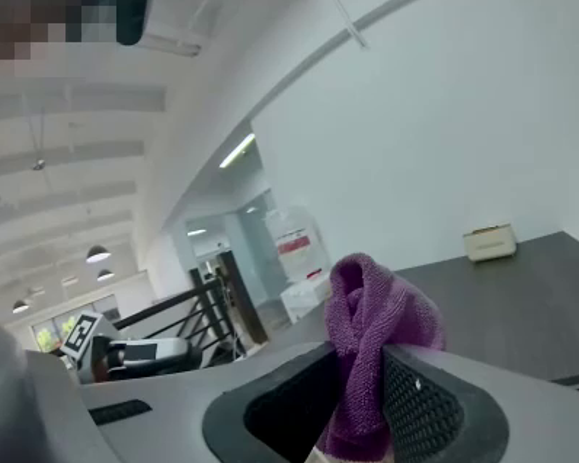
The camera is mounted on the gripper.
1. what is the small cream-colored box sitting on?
it's sitting on the dark tabletop.
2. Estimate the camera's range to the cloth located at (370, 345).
The estimated depth of the cloth located at (370, 345) from the camera is 9.1 centimeters.
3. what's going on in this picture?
a dark gripper is holding a purple cloth near a dark tabletop in a bright white room, with a railing and hanging lamps in the background.
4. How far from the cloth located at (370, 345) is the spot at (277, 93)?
The Euclidean distance from the spot at (277, 93) to the cloth located at (370, 345) measures 174.7 centimeters.
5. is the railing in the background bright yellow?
no, the railing is black.
